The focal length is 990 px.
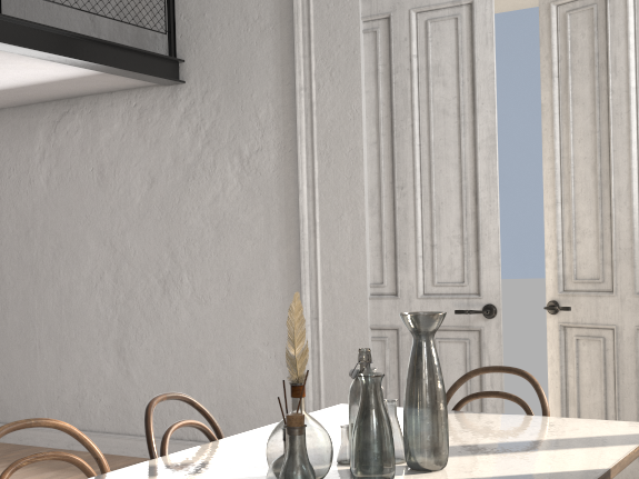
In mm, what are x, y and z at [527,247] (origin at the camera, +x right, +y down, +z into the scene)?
(9768, 381, 46931)

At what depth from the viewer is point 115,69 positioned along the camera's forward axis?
5.80 meters

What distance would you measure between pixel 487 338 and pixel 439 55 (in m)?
1.58

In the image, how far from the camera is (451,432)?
2.89 m

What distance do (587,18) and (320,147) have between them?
1629 millimetres

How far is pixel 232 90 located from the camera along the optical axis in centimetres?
617

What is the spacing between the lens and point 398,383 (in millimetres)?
5641

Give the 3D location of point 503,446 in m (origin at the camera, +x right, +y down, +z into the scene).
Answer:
(0.50, 0.56, 2.67)

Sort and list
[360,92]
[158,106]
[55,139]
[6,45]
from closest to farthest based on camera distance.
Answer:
[6,45] < [360,92] < [158,106] < [55,139]

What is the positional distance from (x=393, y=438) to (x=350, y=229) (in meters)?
3.32

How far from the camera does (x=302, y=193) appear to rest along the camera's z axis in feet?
19.3

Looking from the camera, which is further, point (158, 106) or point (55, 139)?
point (55, 139)

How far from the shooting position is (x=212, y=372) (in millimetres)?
6241

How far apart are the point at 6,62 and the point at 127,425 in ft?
8.31

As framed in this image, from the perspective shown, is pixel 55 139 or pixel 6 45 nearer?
pixel 6 45

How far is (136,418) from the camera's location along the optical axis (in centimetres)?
655

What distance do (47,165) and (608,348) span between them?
13.1ft

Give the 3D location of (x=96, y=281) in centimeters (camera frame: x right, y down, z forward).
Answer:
(-154, 29, 673)

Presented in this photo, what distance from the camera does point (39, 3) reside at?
6.99 meters

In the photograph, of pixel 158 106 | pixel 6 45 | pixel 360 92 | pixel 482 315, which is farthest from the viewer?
pixel 158 106

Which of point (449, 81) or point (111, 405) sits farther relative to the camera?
point (111, 405)

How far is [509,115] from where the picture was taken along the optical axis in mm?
46296

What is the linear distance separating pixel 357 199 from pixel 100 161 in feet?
6.55
